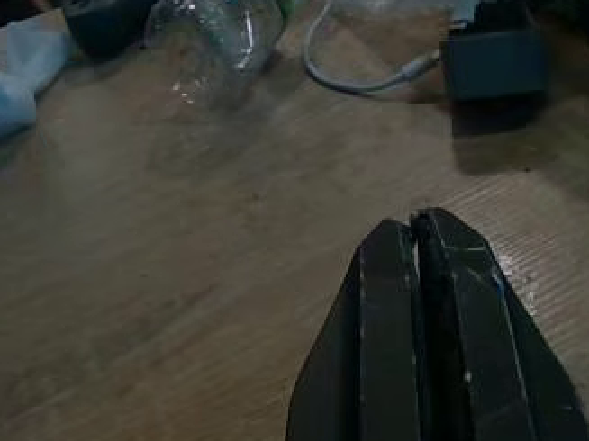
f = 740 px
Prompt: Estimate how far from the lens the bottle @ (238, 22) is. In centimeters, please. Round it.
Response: 38

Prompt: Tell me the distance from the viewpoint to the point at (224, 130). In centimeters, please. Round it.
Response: 38

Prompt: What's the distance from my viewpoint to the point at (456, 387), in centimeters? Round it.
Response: 7

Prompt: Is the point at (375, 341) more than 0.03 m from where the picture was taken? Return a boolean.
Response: true

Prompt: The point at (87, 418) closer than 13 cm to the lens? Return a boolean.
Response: false

